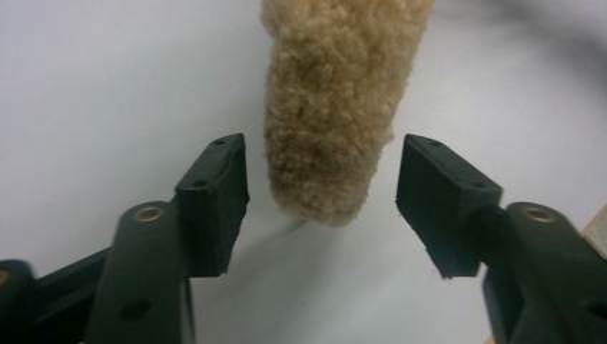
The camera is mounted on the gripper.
**Question:** Which one's further back, the spot at pixel (536, 224) or the spot at pixel (251, 260)?
**Answer:** The spot at pixel (251, 260).

**Question:** Tell me the distance from the viewpoint to the spot at pixel (215, 260).
**Answer:** ~0.079m.

**Question:** Looking at this photo, what's the depth of the spot at pixel (109, 195)?
**Answer:** ~0.126m.

**Question:** Length of the straight line joining the spot at pixel (214, 199) and the spot at pixel (161, 116)?
**Answer:** ~0.094m.

**Question:** Is the spot at pixel (214, 199) or the spot at pixel (371, 255) the nearer one?
**Answer:** The spot at pixel (214, 199).

